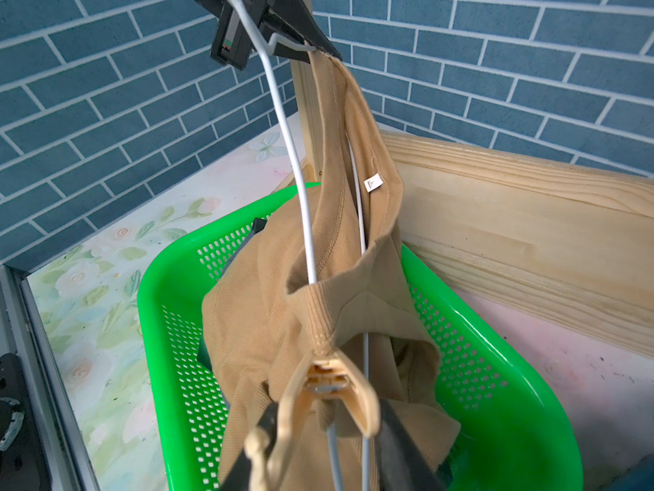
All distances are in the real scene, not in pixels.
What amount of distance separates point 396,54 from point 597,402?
0.590 m

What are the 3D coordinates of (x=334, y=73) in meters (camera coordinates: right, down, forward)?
(0.006, -0.144, 0.255)

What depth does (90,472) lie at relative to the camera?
0.277 metres

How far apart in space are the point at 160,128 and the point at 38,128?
0.182 metres

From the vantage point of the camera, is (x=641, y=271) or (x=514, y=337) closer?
(x=514, y=337)

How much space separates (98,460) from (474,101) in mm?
724

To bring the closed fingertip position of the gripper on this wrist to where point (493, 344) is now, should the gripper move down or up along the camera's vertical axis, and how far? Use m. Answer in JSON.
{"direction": "down", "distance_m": 0.023}

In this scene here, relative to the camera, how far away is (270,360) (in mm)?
219

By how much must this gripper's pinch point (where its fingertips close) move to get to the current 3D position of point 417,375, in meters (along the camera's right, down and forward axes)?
(0.082, 0.054, 0.151)

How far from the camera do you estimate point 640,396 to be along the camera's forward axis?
0.279m

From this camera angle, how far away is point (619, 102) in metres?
0.391

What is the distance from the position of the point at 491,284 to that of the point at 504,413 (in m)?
0.152

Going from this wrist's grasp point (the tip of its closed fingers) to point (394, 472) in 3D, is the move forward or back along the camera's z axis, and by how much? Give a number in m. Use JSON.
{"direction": "back", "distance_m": 0.028}

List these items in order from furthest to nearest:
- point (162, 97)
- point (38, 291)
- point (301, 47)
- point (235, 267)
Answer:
point (162, 97), point (38, 291), point (235, 267), point (301, 47)

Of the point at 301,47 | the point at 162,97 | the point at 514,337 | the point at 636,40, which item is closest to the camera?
the point at 301,47

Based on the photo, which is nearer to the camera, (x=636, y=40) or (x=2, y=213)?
(x=636, y=40)

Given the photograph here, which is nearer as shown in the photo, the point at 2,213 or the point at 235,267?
the point at 235,267

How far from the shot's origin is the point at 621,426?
264 millimetres

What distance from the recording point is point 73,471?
0.279m

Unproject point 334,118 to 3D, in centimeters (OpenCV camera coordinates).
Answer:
(0.7, -10.2, 24.4)

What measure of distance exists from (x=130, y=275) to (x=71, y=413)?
18.6 centimetres

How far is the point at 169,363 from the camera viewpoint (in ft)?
0.802

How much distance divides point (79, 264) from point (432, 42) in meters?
0.713

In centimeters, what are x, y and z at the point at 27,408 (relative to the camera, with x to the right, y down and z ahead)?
(-35.7, 18.1, 31.4)

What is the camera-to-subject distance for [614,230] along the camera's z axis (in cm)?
40.2

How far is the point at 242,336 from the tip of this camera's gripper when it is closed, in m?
0.163

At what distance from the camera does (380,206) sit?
0.794 ft
